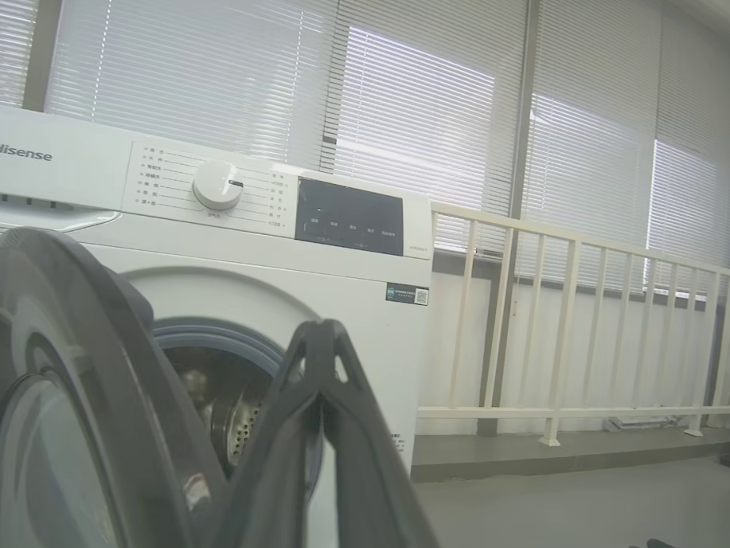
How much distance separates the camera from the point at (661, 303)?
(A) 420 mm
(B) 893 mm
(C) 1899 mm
C
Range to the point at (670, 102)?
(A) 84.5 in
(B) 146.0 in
A
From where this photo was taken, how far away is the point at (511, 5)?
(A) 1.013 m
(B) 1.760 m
B
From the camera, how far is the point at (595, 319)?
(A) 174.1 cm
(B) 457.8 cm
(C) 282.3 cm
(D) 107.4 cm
A
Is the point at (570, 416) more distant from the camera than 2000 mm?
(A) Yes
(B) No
B
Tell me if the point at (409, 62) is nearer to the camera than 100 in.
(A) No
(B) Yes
B
